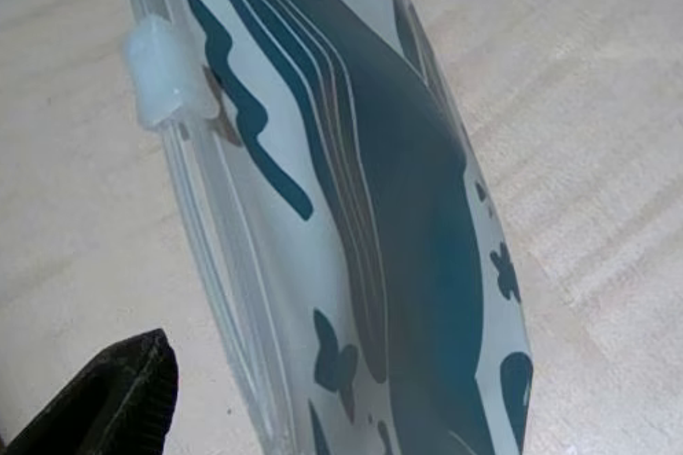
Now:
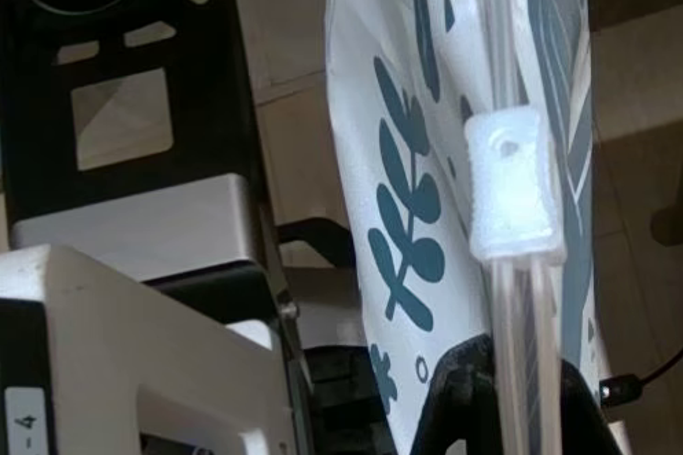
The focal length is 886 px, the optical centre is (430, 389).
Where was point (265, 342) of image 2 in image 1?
out of view
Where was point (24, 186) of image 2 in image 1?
out of view
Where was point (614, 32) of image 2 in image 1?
hidden
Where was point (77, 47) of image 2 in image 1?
out of view
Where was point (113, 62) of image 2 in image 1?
out of view
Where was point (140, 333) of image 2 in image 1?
out of view
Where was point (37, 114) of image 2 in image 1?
out of view
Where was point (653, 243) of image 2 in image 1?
hidden
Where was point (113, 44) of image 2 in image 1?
out of view
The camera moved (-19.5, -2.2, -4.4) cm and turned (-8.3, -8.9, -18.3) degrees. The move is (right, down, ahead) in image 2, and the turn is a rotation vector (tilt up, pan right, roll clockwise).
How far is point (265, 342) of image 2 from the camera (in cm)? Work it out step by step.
Match in image 1: out of view, so can't triangulate
Depth ≈ 49.3 cm
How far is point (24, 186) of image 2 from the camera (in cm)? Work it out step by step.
Match in image 1: out of view, so can't triangulate
Depth ≈ 53.6 cm
